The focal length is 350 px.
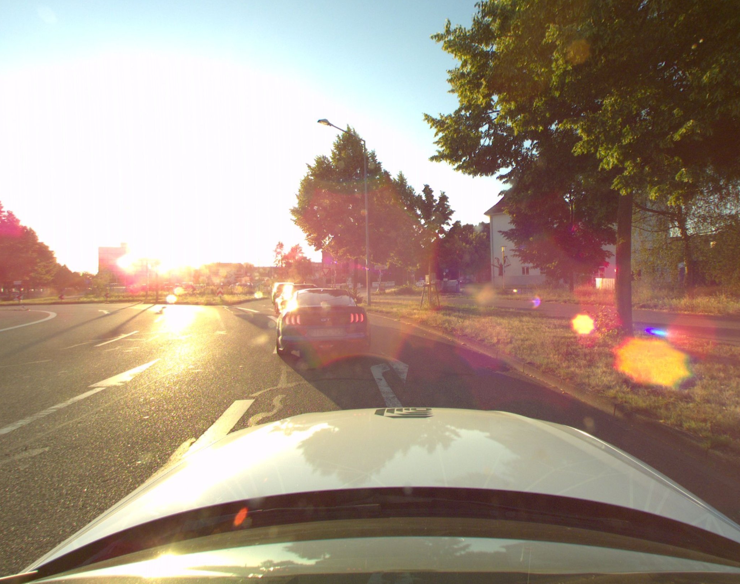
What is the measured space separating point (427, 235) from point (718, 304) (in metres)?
10.8

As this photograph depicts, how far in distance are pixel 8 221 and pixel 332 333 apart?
229 ft

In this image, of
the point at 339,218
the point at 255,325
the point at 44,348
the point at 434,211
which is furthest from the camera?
the point at 339,218

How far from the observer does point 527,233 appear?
18739 mm

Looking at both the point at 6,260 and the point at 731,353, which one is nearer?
the point at 731,353

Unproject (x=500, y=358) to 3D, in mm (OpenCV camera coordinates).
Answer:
(2545, 1265, 6610)

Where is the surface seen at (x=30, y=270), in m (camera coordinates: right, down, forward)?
(-48.55, -3.20, 54.36)

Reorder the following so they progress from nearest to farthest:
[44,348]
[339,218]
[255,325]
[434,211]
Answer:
[44,348] → [255,325] → [434,211] → [339,218]

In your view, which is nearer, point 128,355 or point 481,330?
point 128,355

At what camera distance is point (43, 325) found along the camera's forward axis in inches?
598

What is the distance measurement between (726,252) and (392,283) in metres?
63.1

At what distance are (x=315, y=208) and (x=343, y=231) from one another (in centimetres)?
284

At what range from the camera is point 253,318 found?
661 inches

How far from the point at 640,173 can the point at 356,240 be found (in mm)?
16605

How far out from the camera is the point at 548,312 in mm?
13882

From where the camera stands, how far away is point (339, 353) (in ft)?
23.5

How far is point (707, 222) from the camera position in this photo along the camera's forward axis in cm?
1687

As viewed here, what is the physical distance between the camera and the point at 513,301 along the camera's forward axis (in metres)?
19.6

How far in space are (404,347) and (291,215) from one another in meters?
19.7

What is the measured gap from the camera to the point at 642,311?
1219 centimetres

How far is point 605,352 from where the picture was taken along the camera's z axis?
20.2 feet

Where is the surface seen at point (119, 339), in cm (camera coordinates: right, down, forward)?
(-718, 133, 1082)

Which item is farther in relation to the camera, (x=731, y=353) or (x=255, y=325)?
(x=255, y=325)
